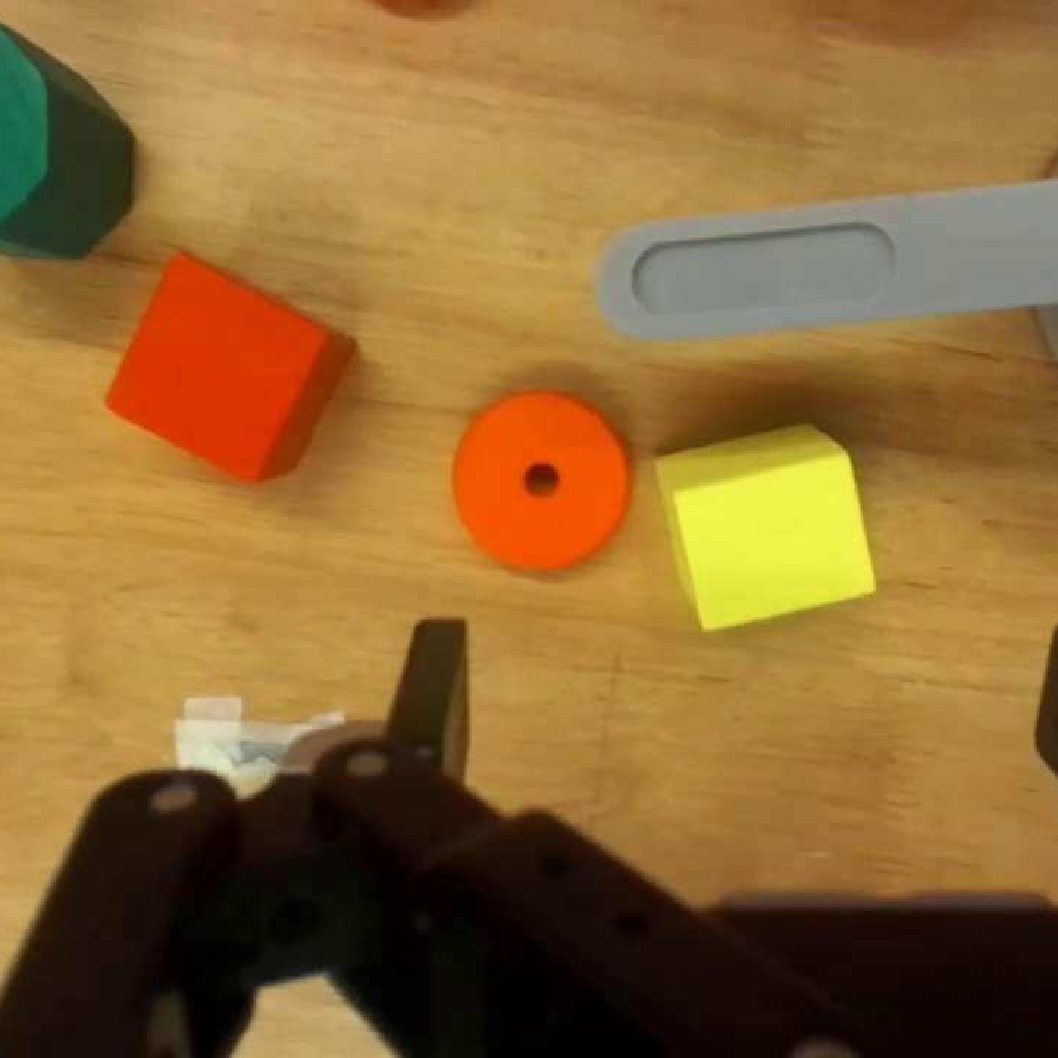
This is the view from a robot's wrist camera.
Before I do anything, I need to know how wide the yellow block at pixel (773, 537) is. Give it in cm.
About 3.6 centimeters
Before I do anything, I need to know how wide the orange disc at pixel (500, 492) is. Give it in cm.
About 3.7 centimeters
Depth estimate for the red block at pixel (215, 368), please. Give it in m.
About 0.198 meters
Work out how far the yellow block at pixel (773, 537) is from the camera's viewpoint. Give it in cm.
About 20.3 centimeters
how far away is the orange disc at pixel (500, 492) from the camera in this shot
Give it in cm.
About 22.0 centimeters
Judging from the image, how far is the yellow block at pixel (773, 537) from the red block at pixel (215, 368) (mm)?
About 108 millimeters
